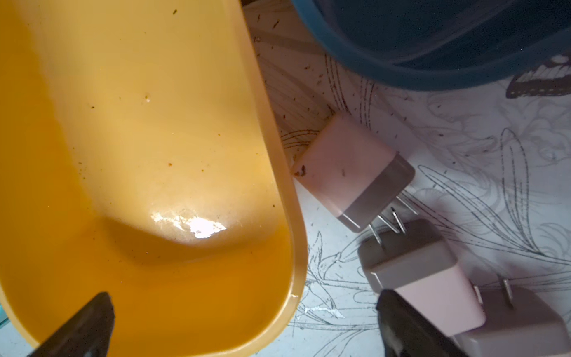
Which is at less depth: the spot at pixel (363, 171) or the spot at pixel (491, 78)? spot at pixel (491, 78)
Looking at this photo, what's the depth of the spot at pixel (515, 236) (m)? 0.165
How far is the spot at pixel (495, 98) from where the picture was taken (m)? 0.152
